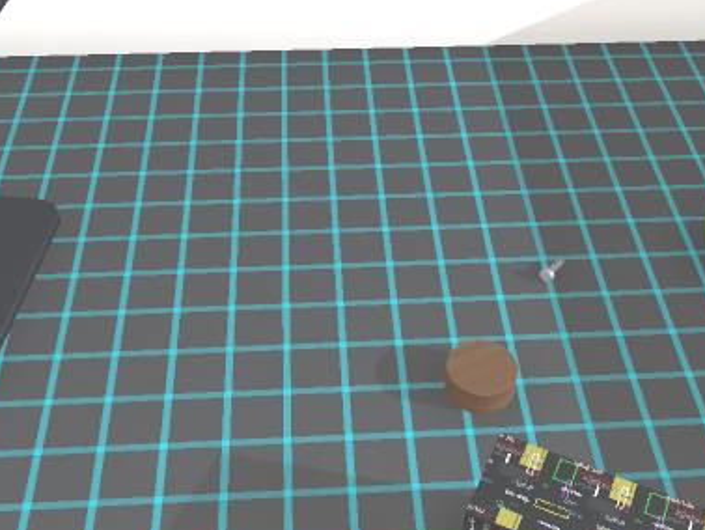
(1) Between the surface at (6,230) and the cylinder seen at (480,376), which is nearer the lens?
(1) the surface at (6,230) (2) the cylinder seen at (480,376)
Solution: 2
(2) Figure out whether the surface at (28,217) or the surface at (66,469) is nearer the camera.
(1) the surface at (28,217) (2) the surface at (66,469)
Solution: 2
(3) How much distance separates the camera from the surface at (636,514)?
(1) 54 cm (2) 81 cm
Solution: 1
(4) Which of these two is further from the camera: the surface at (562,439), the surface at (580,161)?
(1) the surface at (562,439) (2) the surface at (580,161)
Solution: 2
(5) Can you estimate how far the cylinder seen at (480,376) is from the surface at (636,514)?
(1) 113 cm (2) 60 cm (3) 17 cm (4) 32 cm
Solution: 3
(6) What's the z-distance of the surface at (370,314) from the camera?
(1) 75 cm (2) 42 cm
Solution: 1
